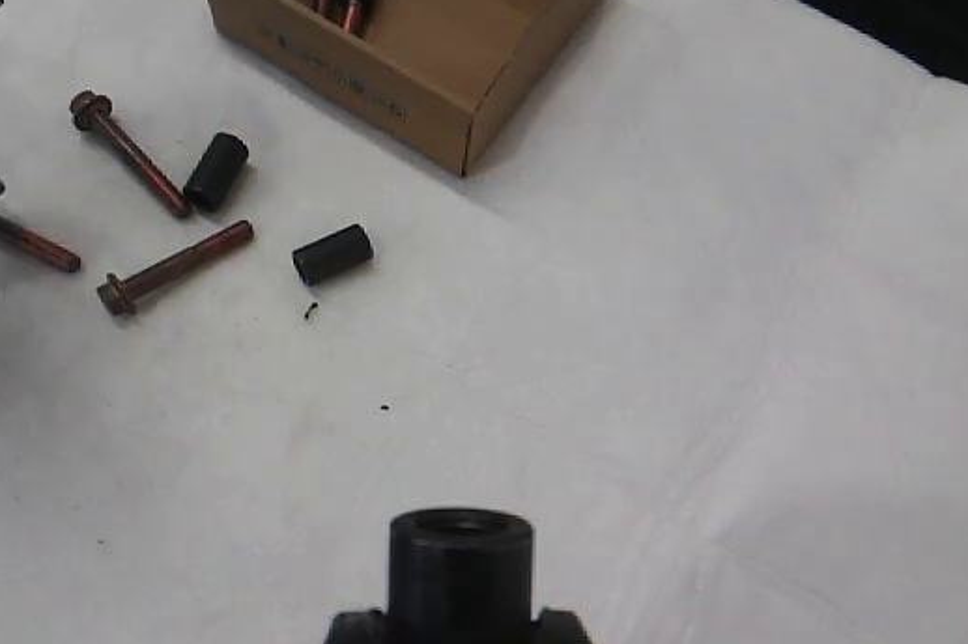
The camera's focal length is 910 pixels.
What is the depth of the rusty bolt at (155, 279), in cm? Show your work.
Real span ≈ 6.9 cm
Edges: (103, 301), (250, 241)
Span in the image = √((250 − 103)² + (301 − 241)²) = 159 px
Distance from the camera = focal length × real span ÷ span in the image = 910 × 6.9 ÷ 159 = 39.5 cm
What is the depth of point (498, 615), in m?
0.105
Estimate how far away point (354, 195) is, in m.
0.431
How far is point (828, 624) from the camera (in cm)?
39.2
